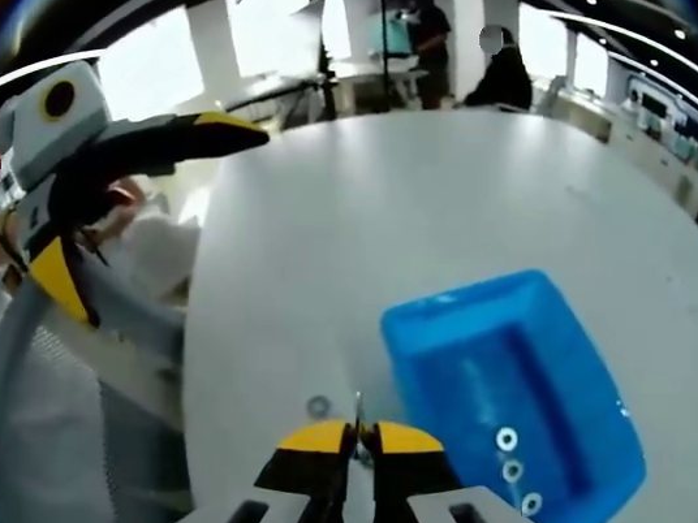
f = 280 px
(1) Taking 300 mm as the threshold, is the washer located at (317, 406) beyond it from the camera? (Y/N)
Solution: N
(2) At what distance from the camera does the spot at (272, 357) appear? Give it in mm. Reply in plain English.
Solution: The spot at (272, 357) is at a depth of 197 mm.
(3) Figure out the depth difference between the spot at (352, 167) and the closer spot at (323, 363)
Give it in mm. Reply in plain English.
Solution: The offset in depth of the spot at (352, 167) relative to the spot at (323, 363) is 223 mm.
(4) Please verify whether the lens is less than 96 mm from the spot at (414, 341). (Y/N)
Solution: N
(5) Okay, the spot at (215, 372) versus the spot at (488, 302): which one's closer to the camera? Reply in plain English.
Solution: Of the spot at (215, 372) and the spot at (488, 302), the shallower in depth is the spot at (488, 302).
